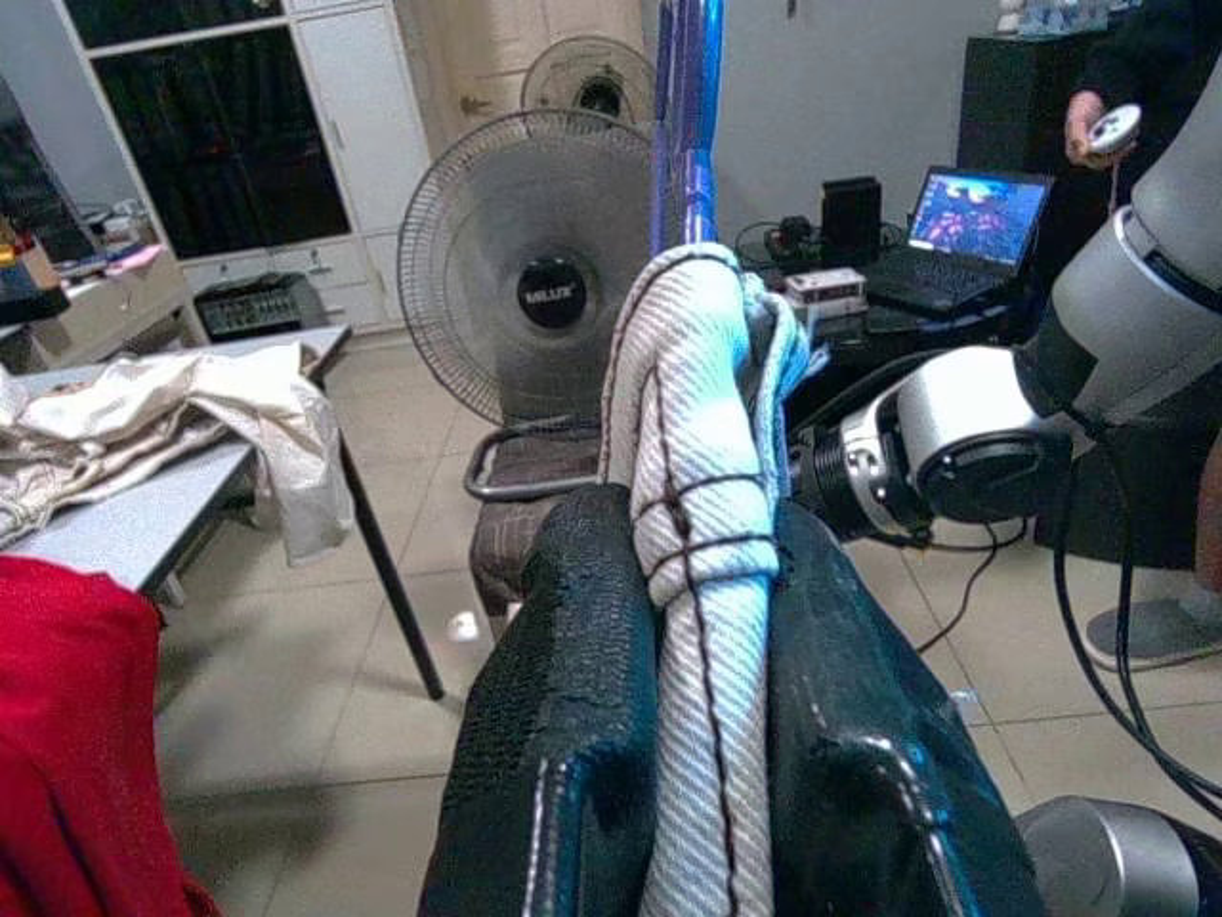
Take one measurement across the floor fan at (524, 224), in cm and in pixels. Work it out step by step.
True size ≈ 43.1 cm
Endpoints: (524, 111), (524, 423)
Apparent size = 423 - 111 = 312 px
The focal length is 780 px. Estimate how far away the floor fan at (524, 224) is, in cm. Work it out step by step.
Depth = focal length · true size / apparent size = 780 · 43.1 / 312 = 107.8 cm
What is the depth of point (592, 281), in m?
1.058
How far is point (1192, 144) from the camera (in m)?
0.260
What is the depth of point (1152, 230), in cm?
27.5
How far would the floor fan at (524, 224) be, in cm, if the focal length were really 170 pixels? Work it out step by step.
Depth = focal length · true size / apparent size = 170 · 43.1 / 312 = 23.5 cm
